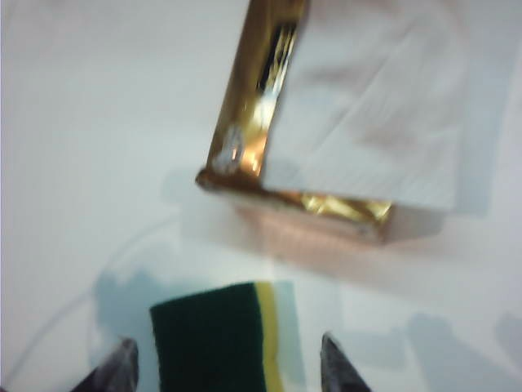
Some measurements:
depth to the sponge seen at (x=216, y=344):
204 mm
the spot at pixel (x=410, y=148) distance to camera:
164 mm
the spot at pixel (x=111, y=254) camera depth:
285 mm
depth reading for the spot at pixel (x=351, y=140):
167 mm
the spot at pixel (x=324, y=342) range from camera:
208 mm
depth at the spot at pixel (x=374, y=354):
198 mm
